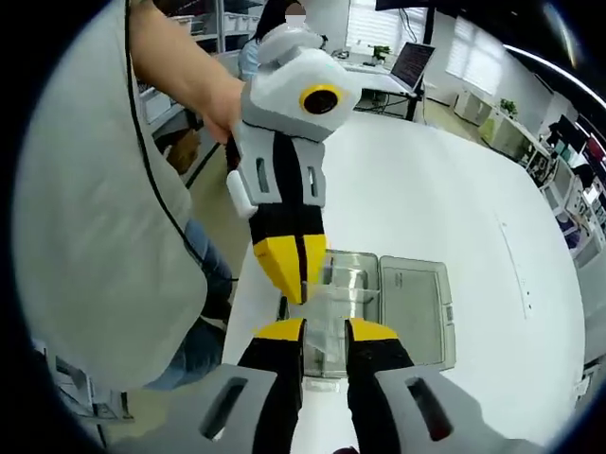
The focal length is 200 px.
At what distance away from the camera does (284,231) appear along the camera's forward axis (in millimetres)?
123

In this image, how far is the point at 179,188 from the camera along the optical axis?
0.24 meters

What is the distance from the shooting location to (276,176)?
14.7 centimetres

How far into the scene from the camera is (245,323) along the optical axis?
24.3cm

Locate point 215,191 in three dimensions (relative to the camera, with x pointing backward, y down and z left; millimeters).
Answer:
(-1464, -318, 837)

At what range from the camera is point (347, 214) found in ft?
1.18

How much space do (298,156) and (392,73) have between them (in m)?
1.02

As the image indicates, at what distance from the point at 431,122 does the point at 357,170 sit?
318.2 centimetres

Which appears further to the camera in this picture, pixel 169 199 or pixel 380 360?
pixel 169 199

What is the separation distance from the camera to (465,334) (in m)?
0.22

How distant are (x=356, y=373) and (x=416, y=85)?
86.8cm

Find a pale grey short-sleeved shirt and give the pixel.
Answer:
(104, 246)

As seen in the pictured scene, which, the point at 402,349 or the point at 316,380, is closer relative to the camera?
the point at 402,349

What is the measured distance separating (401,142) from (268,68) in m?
0.55

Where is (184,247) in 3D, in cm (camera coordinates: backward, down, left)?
(-22.7, 2.3, 18.1)

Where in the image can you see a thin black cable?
(146, 159)

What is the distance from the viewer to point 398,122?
63.1cm

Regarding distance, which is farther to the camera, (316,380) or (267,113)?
(316,380)

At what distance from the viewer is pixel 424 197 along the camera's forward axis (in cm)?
39.5
